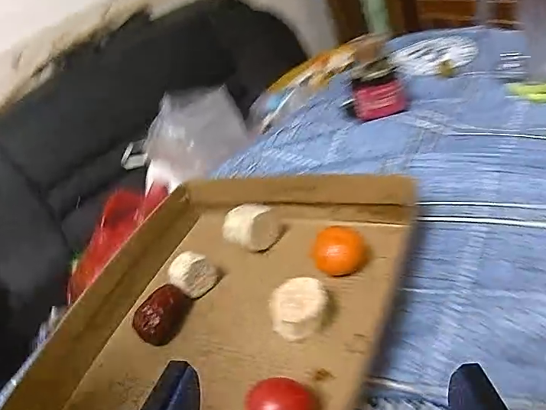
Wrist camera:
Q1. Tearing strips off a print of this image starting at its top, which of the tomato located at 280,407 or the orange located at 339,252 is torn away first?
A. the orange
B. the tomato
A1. A. the orange

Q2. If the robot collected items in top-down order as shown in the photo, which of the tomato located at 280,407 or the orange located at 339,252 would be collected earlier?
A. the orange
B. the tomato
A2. A. the orange

